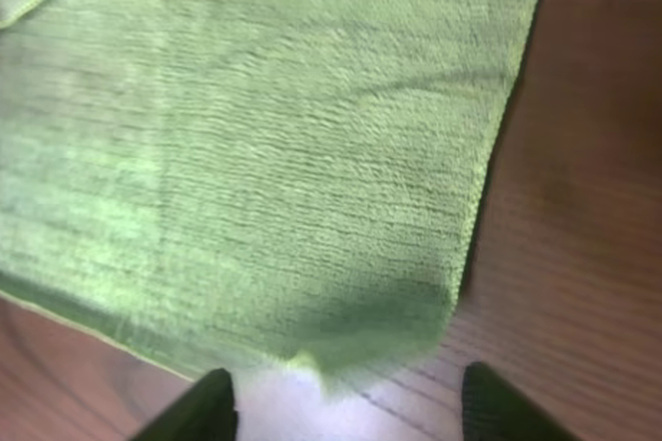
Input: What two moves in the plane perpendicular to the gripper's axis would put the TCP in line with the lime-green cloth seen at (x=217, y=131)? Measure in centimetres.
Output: Go 5.3cm left and 2.6cm up.
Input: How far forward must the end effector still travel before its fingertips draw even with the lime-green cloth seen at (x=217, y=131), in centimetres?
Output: It's 12.9cm.
